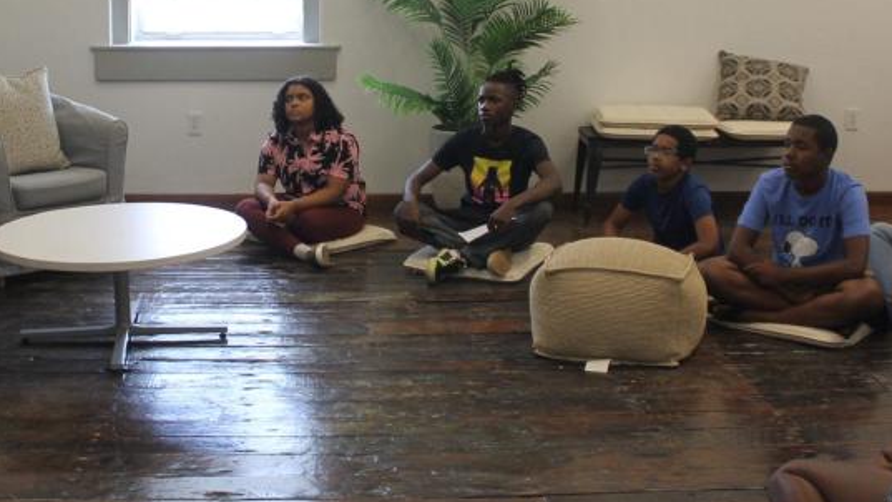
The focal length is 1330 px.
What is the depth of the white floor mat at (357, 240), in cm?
591.4
